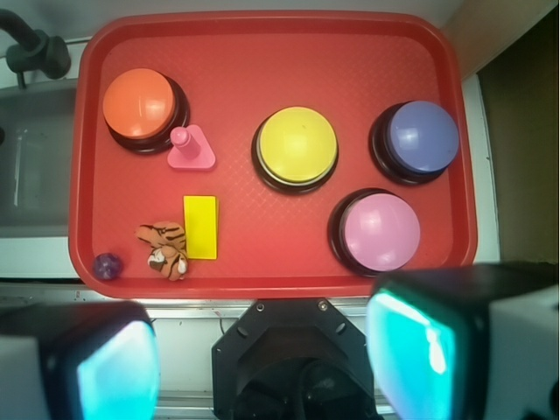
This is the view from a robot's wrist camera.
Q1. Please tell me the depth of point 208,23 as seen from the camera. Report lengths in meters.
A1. About 0.303 m.

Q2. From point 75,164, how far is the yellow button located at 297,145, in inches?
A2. About 8.7 in.

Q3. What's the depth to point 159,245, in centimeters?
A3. About 27.7 cm.

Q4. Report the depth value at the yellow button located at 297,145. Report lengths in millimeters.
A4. About 264 mm.

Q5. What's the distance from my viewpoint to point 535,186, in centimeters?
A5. About 25.9 cm.

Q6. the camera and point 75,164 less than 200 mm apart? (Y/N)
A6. N.

